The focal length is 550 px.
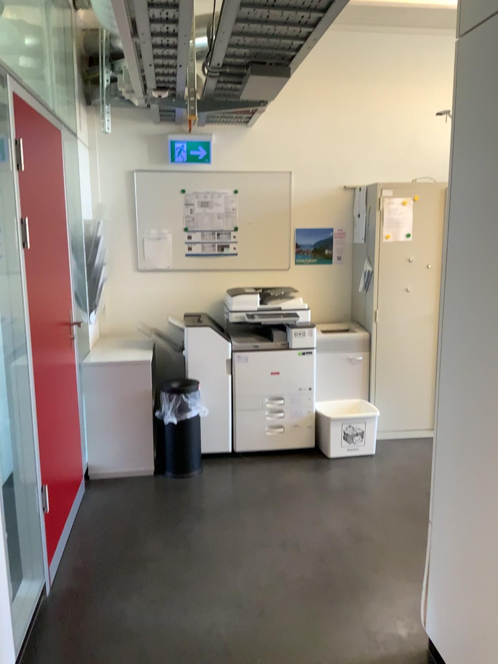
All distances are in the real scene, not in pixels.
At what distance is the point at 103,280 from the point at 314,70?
7.43 feet

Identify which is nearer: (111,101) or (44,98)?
(44,98)

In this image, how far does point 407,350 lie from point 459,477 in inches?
95.0

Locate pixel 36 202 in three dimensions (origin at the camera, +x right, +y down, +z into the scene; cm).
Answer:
(-92, -53, 238)

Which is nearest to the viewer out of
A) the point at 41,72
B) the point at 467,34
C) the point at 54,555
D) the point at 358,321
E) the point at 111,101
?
the point at 467,34

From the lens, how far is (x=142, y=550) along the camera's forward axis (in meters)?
2.75

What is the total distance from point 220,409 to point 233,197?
163cm

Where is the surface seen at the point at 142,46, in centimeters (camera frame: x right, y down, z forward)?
(-46, -120, 238)

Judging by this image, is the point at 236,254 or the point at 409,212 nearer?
the point at 409,212

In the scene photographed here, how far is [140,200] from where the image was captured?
13.6ft

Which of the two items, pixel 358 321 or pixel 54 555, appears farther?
pixel 358 321

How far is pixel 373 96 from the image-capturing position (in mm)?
4262

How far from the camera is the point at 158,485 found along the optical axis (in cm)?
350

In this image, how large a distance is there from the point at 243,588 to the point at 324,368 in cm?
191

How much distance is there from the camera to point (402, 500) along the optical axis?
3223 millimetres

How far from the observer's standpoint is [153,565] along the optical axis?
2.62 m

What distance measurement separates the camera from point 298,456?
391cm

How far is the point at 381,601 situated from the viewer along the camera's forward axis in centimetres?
235

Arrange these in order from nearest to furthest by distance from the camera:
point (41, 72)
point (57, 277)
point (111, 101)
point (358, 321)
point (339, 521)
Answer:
point (57, 277)
point (339, 521)
point (41, 72)
point (111, 101)
point (358, 321)

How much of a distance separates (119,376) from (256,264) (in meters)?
1.49

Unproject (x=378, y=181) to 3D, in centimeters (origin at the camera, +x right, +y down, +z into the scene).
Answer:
(103, -112, 432)

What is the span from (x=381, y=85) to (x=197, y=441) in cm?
302

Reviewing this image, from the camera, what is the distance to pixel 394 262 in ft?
13.0
